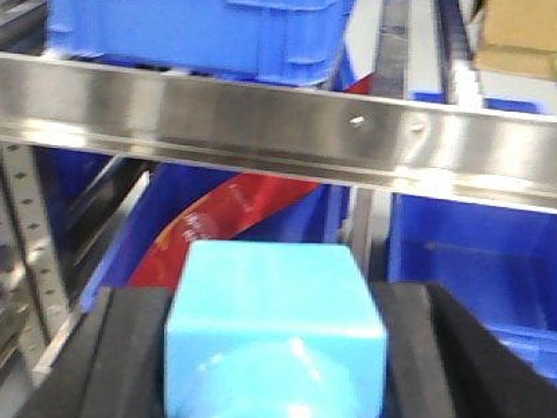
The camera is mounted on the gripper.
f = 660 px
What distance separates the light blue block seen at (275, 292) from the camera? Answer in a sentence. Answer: The distance from the camera to the light blue block seen at (275, 292) is 10.1 centimetres.
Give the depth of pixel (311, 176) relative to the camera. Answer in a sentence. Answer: The distance between the lens and pixel (311, 176) is 69.6 centimetres.
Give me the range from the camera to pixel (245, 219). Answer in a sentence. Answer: The camera sees pixel (245, 219) at a depth of 119.5 centimetres.
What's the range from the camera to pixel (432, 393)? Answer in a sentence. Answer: By my estimate, pixel (432, 393) is 9.2 centimetres from the camera.
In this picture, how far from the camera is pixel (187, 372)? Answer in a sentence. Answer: From the viewpoint of this photo, pixel (187, 372) is 9.4 centimetres away.
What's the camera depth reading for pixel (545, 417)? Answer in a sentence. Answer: The camera depth at pixel (545, 417) is 7.9 centimetres.
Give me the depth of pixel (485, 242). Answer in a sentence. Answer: The depth of pixel (485, 242) is 132.0 centimetres.
